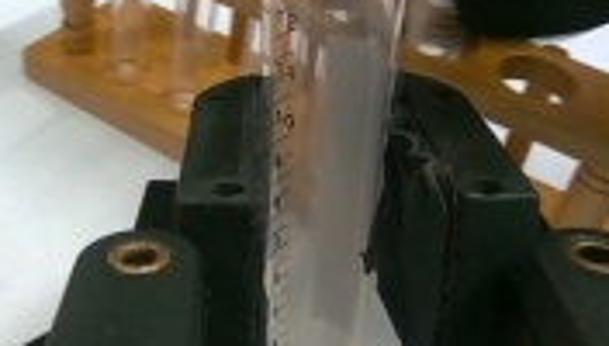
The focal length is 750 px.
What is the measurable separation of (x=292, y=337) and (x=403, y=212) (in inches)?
0.97

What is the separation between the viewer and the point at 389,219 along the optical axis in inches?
3.64

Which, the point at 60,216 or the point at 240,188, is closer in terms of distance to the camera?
the point at 240,188

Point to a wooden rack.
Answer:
(465, 81)

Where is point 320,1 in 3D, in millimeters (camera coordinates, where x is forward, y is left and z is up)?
(72, -1, 17)

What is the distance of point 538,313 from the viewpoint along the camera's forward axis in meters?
0.07

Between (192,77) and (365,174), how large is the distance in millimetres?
232

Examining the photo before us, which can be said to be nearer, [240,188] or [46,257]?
[240,188]

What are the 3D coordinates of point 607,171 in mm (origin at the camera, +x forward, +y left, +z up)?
(203, -79, 1)

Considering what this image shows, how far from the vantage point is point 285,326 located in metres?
0.10

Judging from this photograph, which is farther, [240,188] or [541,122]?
[541,122]

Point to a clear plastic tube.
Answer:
(323, 167)

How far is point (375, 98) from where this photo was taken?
3.22 inches

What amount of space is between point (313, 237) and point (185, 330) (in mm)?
31

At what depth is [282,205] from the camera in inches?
3.46

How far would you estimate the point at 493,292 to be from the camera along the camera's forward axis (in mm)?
79

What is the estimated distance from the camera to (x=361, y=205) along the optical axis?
0.292 ft

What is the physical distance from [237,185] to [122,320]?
0.02 m

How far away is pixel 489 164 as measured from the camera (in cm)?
8.1
